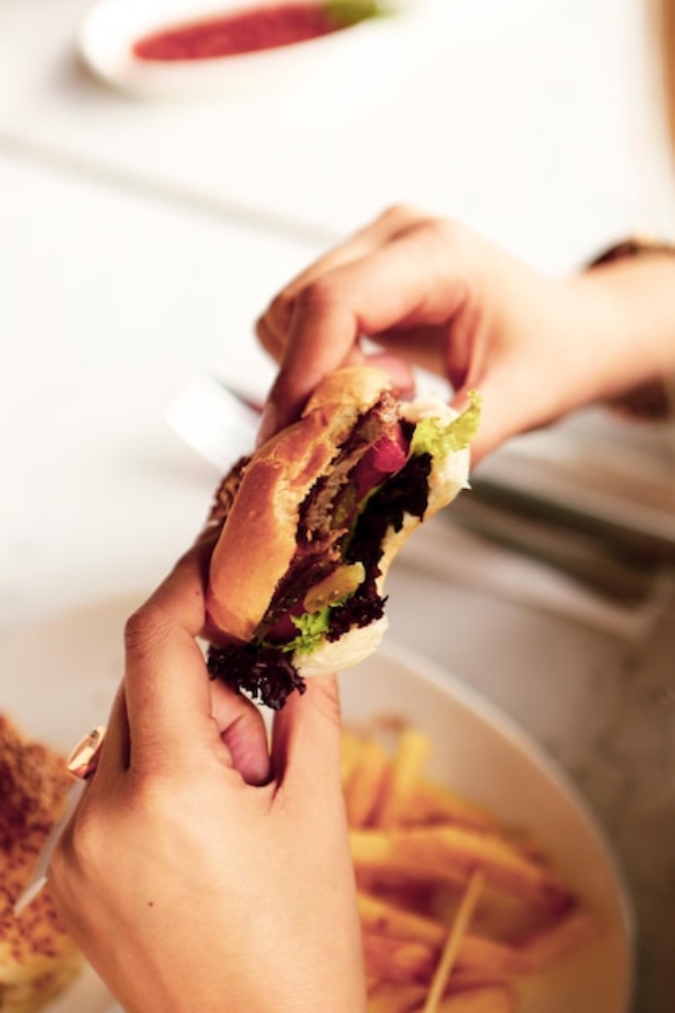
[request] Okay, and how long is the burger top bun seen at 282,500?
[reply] about 73 millimeters
